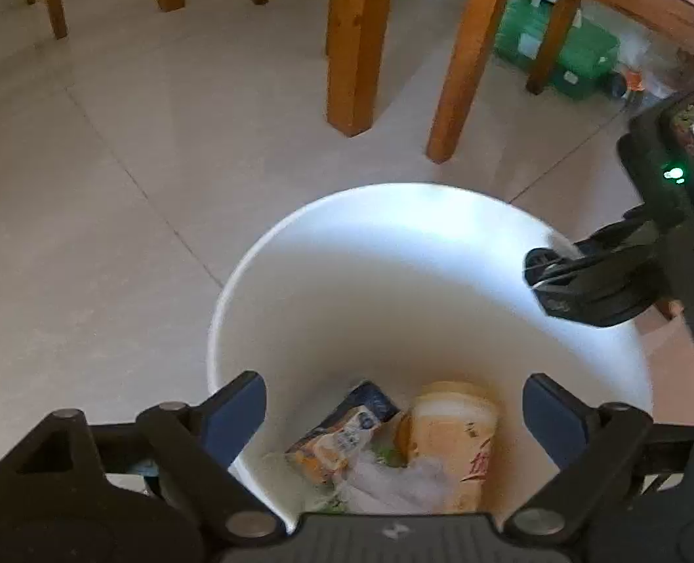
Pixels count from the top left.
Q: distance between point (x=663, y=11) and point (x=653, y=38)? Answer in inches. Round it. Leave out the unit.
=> 24
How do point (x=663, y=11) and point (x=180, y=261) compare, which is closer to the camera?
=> point (x=663, y=11)
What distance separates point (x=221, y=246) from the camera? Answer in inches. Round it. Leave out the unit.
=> 24
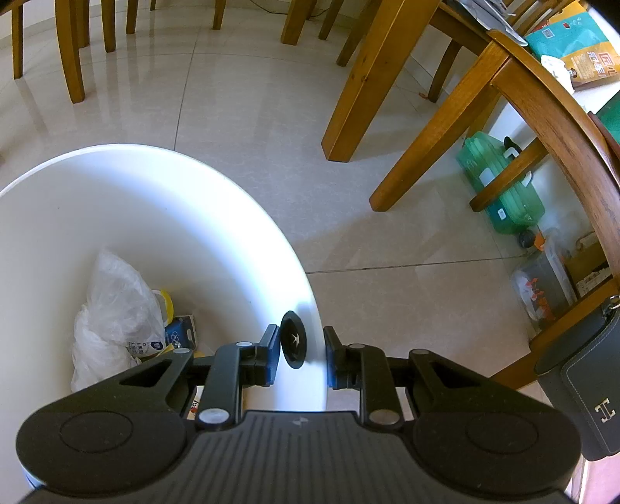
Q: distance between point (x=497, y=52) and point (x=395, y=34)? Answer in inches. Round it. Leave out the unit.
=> 7
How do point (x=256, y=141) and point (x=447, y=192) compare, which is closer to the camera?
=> point (x=256, y=141)
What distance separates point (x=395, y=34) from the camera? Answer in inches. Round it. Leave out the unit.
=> 13
